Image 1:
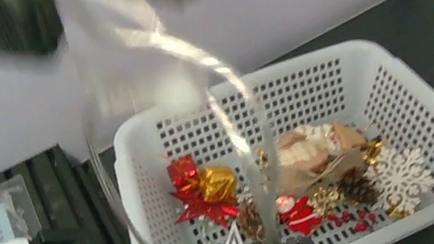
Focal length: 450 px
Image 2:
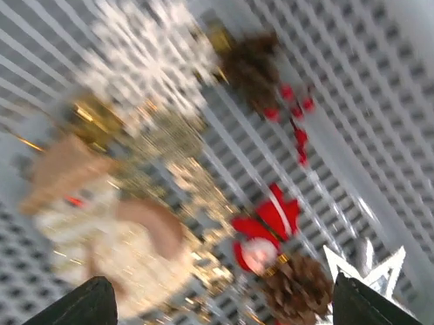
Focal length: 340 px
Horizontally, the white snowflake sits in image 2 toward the left.
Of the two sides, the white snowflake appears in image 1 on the right.
